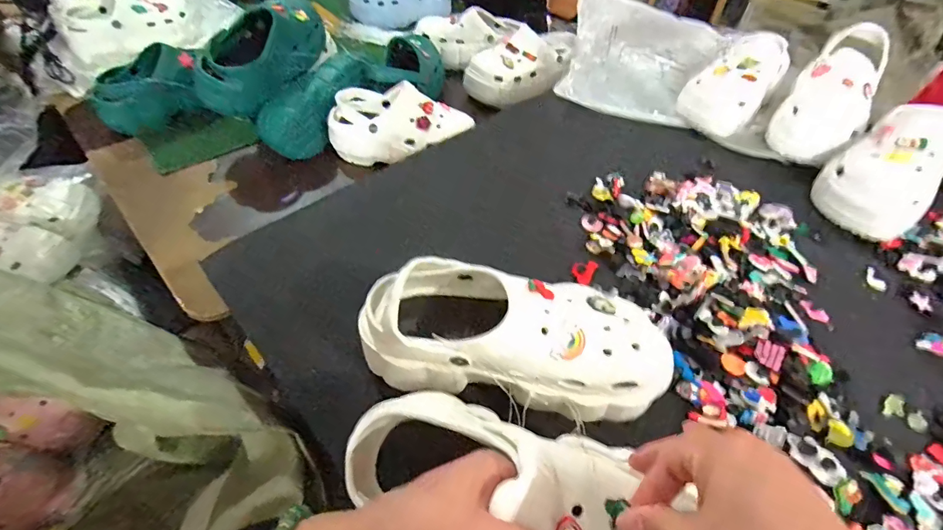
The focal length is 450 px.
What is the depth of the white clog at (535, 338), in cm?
40.5
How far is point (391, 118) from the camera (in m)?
0.736
